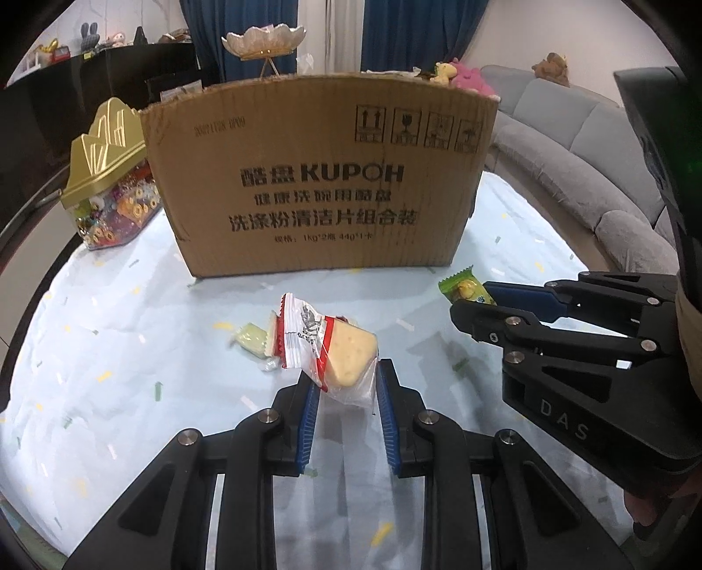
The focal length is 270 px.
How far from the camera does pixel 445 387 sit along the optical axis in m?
0.16

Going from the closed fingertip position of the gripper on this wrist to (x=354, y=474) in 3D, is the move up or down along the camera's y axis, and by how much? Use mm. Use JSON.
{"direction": "down", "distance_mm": 61}

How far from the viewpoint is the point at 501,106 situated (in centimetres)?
151.1

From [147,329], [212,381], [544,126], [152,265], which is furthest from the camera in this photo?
[544,126]

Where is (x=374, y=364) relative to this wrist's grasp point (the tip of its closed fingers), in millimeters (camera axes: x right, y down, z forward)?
(13, -4, -8)

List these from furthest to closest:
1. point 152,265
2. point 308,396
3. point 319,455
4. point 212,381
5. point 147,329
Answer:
1. point 152,265
2. point 147,329
3. point 212,381
4. point 319,455
5. point 308,396

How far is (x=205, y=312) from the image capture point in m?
0.19

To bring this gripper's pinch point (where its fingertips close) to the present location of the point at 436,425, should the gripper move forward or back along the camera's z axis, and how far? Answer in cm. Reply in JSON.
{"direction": "back", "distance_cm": 5.9}

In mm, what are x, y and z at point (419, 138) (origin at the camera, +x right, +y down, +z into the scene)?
(44, -97, 140)

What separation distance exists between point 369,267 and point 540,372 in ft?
0.56

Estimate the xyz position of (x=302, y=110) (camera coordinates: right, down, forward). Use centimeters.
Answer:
(-2.5, -10.4, 12.2)

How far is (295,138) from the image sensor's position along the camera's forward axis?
0.14m

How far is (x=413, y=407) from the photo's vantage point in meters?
0.09

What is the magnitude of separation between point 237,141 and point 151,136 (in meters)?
0.06

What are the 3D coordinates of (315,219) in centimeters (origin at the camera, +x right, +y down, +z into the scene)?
(-2.3, -5.5, 18.2)

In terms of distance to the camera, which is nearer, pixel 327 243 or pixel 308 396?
pixel 308 396

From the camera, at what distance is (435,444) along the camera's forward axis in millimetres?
64

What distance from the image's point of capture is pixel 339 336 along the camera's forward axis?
121 mm

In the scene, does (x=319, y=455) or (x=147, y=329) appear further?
(x=147, y=329)

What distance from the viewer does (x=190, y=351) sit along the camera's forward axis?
0.17 metres

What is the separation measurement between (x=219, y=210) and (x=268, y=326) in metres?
0.09

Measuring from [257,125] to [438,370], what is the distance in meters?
0.19

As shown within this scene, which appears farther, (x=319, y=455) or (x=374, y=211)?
(x=374, y=211)

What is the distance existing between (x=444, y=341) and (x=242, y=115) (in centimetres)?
19.6

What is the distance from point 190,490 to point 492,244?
0.31 metres

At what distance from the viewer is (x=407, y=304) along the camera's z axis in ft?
0.67

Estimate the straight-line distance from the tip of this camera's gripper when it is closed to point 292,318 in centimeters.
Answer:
3.9
